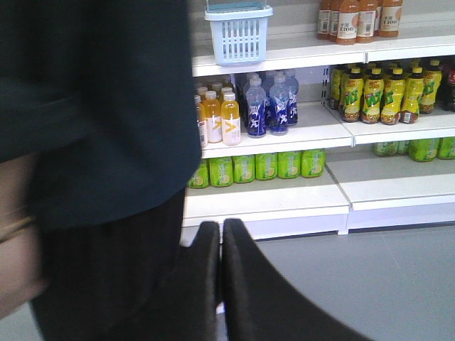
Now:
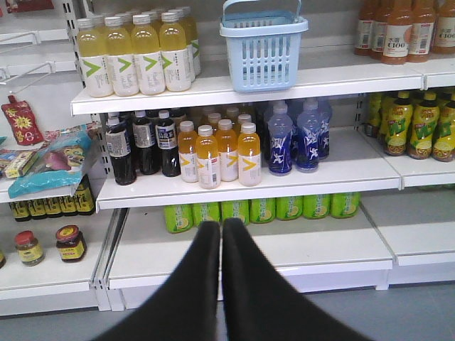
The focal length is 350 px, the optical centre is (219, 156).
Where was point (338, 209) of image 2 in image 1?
[306, 169]
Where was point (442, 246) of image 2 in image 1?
[390, 195]
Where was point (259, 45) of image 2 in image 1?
[234, 26]
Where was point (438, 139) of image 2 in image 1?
[384, 106]
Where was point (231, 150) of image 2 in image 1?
[216, 116]
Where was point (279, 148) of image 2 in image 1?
[255, 114]
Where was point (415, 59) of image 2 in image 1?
[363, 40]
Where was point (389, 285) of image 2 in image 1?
[349, 230]
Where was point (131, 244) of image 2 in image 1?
hidden
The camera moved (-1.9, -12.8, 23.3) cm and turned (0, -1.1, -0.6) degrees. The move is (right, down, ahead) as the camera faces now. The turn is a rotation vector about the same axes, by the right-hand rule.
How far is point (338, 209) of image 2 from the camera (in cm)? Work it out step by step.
Same point in image 1: (306, 169)
Lens distortion: small
Without the rotation = (306, 169) rotated by (0, 1.1, 0.6) degrees = (313, 170)
Parallax in y = 170 − 209 = -39 px
Pixels from centre = 170 − 156 = 14 px
Depth = (focal length × move down − pixels from centre × move ahead) ÷ parallax = (350 × (-12.8) − 14 × 23.3) ÷ (-39) = (-4480 − 326.2) ÷ (-39) = -4806.2 ÷ (-39) = 123.2 cm
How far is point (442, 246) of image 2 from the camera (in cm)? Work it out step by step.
Same point in image 1: (390, 195)
Lens distortion: small
Without the rotation = (390, 195) rotated by (0, 1.1, 0.6) degrees = (398, 197)
Parallax in y = 197 − 246 = -49 px
Pixels from centre = 197 − 156 = 41 px
Depth = (focal length × move down − pixels from centre × move ahead) ÷ parallax = (350 × (-12.8) − 41 × 23.3) ÷ (-49) = (-4480 − 955.3) ÷ (-49) = -5435.3 ÷ (-49) = 110.9 cm
